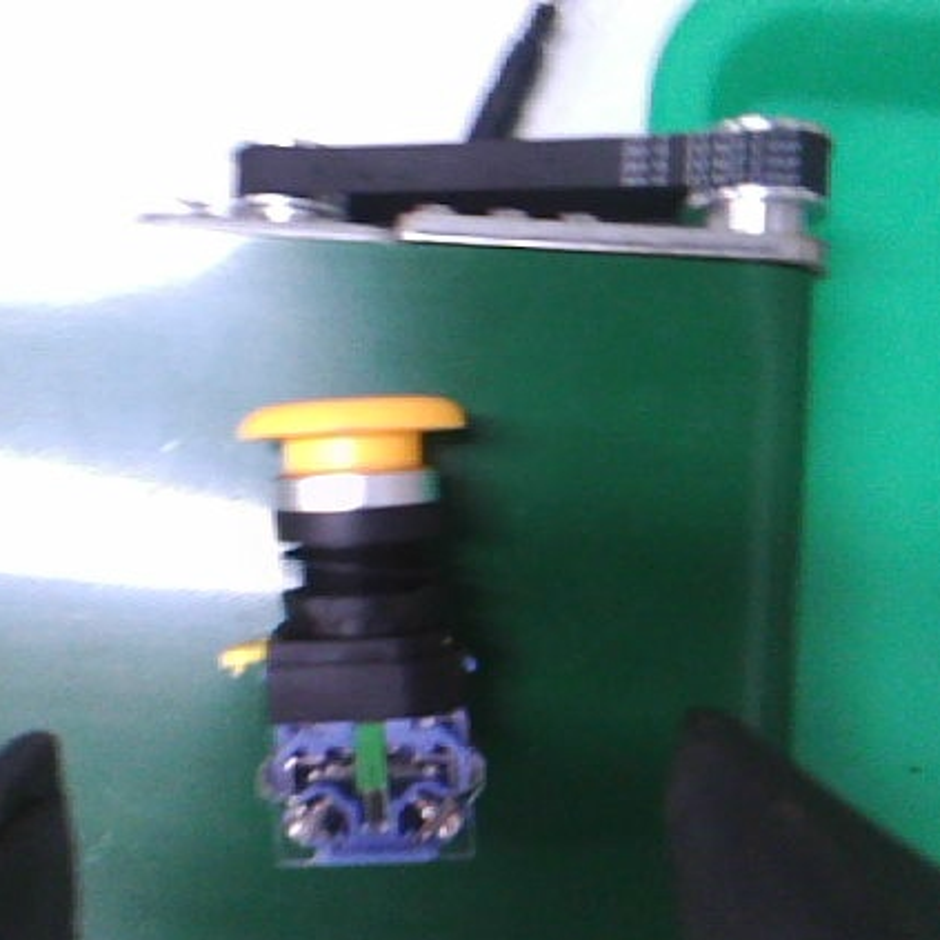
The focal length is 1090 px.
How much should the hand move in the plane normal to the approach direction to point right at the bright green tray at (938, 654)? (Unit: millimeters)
Go 135 millimeters right and 56 millimeters down.
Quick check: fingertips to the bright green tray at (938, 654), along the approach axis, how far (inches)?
5.5 inches more.
